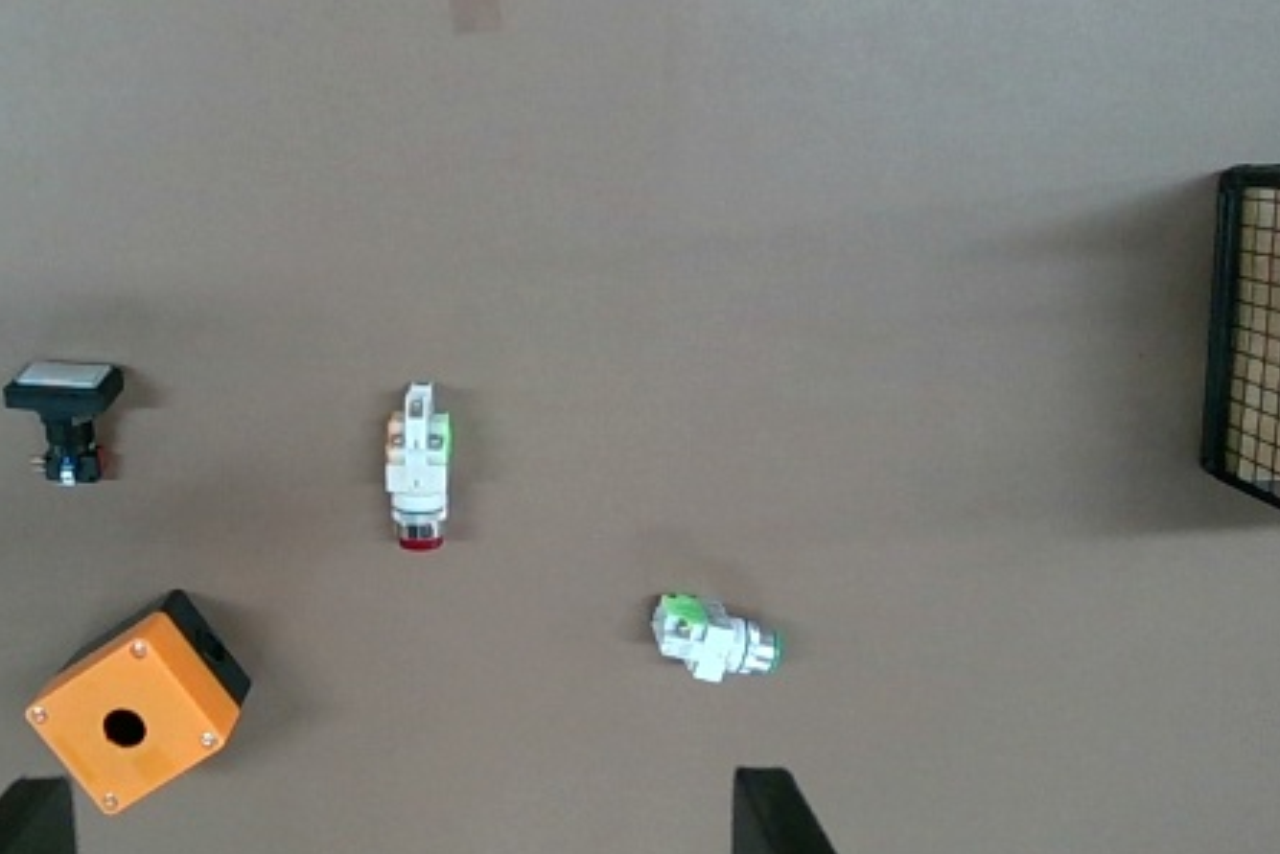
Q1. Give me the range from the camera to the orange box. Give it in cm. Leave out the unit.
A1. 54.7

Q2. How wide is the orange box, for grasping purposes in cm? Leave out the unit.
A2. 9.6

